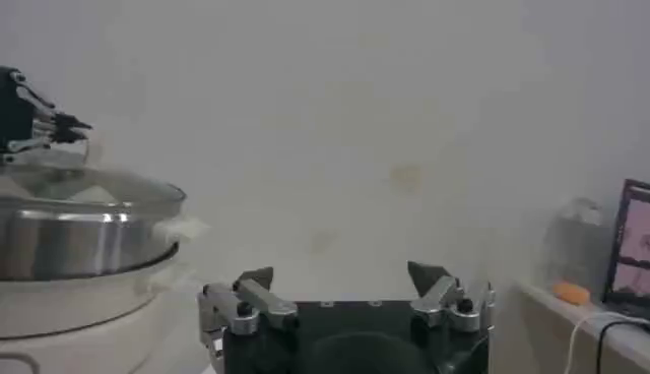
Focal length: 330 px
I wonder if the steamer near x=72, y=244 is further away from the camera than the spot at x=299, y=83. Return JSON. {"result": false}
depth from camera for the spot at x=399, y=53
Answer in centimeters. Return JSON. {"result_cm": 68.3}
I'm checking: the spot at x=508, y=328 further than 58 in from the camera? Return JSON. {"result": false}
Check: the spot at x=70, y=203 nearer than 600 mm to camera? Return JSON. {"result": true}
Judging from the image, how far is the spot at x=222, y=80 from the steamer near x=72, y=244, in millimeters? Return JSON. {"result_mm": 476}
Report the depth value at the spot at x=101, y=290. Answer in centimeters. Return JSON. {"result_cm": 33.2}
